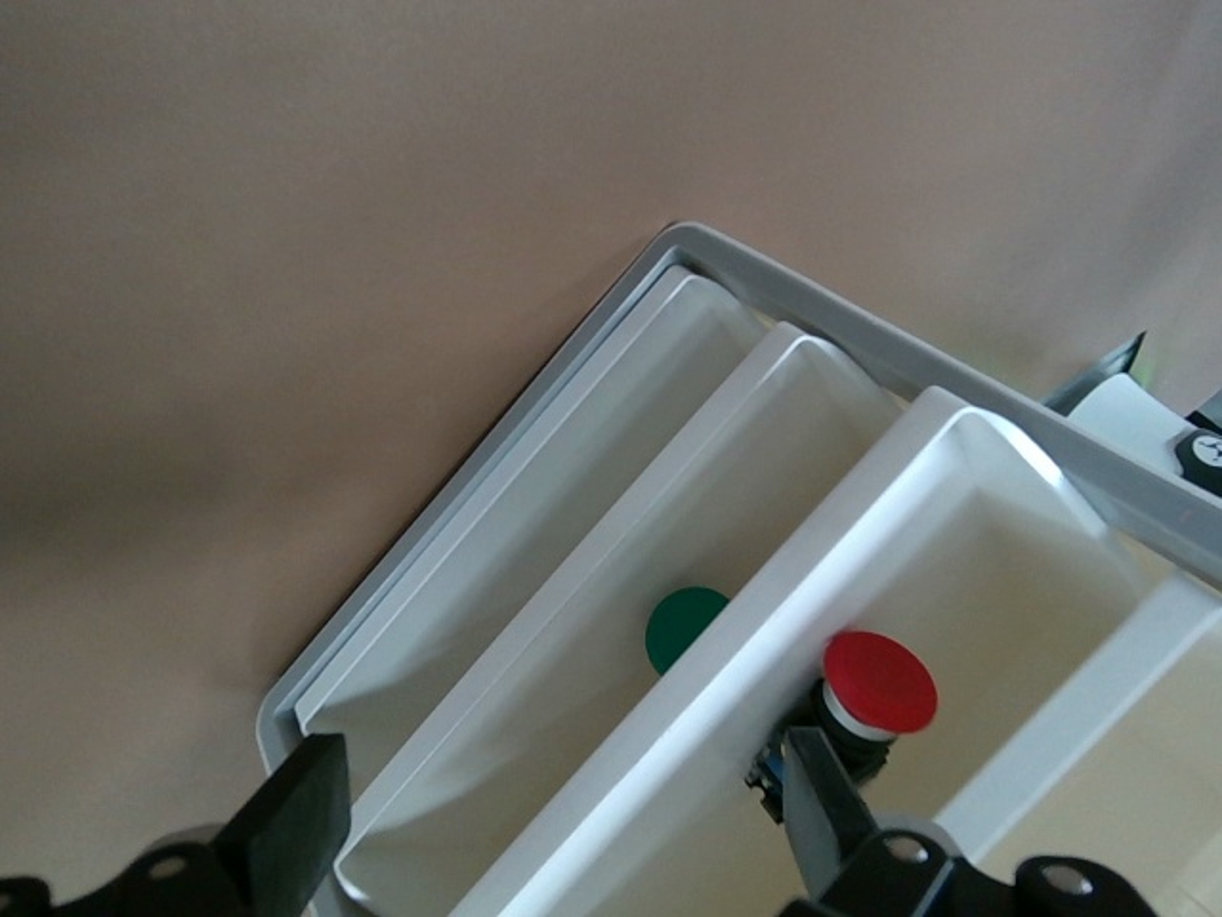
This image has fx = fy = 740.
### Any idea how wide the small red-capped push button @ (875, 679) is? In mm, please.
36 mm

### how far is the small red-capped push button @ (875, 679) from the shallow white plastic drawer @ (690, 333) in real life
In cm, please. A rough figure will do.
15 cm

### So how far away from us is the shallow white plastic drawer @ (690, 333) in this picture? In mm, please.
298 mm

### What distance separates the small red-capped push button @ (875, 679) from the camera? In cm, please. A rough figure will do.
24 cm

